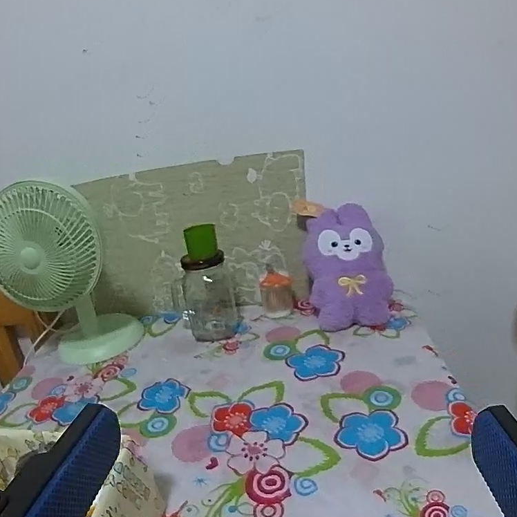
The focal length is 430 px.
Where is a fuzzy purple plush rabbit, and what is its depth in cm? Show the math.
Location: (341, 254)
Endpoints: (310, 274), (383, 261)
Apparent span = sqrt((383 - 310)^2 + (274 - 261)^2) = 74 px
Physical span: about 12.4 cm
Depth = focal length * physical span / apparent span = 430 * 12.4 / 74 = 72.1 cm
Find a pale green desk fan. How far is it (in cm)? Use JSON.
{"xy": [39, 229], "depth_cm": 53.9}
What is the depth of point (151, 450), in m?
0.46
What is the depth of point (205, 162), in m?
0.74
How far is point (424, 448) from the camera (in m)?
0.42
